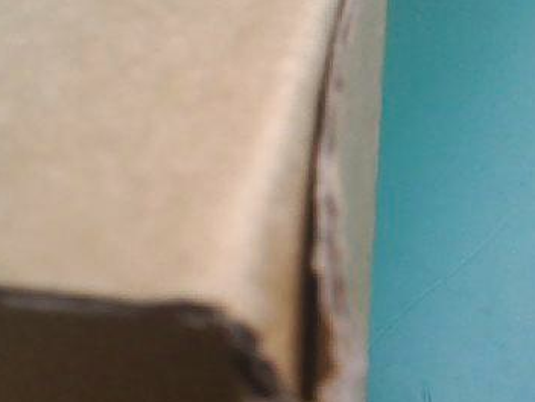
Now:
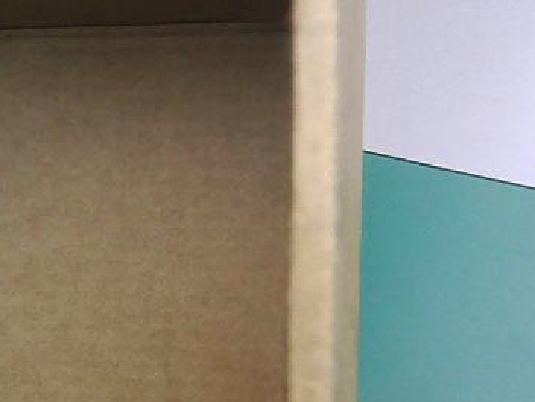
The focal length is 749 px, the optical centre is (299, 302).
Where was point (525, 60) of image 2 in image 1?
out of view
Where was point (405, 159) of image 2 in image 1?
out of view
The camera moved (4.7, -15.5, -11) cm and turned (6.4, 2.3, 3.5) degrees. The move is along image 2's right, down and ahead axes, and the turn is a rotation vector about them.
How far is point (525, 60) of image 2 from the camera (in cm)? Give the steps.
In image 1: out of view, so can't triangulate
Depth ≈ 56.0 cm
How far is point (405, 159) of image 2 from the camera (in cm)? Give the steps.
In image 1: out of view, so can't triangulate
Depth ≈ 53.2 cm
